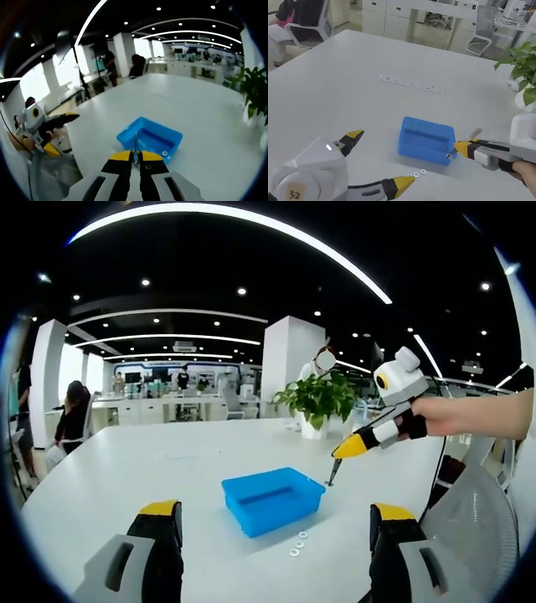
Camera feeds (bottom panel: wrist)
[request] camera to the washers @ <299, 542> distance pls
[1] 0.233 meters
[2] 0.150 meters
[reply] 1
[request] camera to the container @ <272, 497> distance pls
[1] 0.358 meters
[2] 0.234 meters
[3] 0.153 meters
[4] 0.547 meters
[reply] 1
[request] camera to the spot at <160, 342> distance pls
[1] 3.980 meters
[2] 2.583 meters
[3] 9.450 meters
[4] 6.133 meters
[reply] 1
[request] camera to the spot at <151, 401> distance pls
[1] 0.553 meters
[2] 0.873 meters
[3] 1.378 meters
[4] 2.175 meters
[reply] 4
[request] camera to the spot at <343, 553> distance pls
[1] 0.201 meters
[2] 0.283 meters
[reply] 1
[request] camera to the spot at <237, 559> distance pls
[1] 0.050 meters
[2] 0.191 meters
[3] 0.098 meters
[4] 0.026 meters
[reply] 2
